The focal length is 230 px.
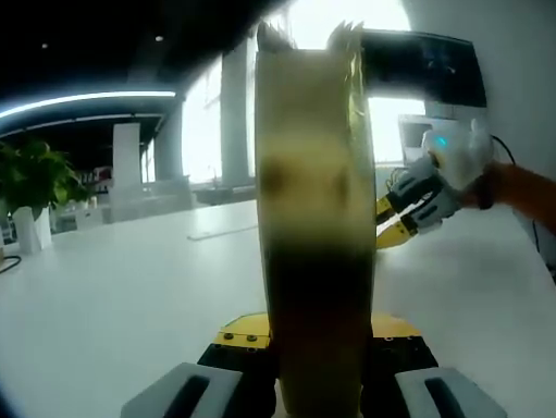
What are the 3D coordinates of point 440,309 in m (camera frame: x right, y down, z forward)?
(0.133, 0.085, 0.144)

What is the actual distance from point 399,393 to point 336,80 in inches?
3.86

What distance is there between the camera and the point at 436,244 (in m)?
0.309

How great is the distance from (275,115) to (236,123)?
2.766m

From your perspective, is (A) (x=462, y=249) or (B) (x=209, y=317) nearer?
(B) (x=209, y=317)

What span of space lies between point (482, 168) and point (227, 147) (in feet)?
9.092

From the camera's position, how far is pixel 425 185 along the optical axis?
0.243 m

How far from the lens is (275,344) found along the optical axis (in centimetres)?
7.7

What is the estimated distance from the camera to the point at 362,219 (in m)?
0.068

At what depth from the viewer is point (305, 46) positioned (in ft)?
0.210

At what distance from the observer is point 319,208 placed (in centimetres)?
6.9

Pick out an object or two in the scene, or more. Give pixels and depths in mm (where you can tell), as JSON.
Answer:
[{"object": "dark screen", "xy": [423, 68]}, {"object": "plant", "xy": [25, 175]}, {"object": "gold mask box", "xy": [316, 214], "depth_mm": 70}, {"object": "white table", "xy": [120, 291], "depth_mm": 235}]

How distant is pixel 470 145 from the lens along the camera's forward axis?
0.164 m

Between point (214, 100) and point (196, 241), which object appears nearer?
point (196, 241)

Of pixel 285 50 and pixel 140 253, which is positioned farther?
pixel 140 253

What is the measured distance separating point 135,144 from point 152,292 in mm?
4918

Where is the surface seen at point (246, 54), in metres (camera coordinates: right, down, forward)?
(-0.483, -1.986, 2.502)

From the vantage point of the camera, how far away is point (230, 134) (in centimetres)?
268.4
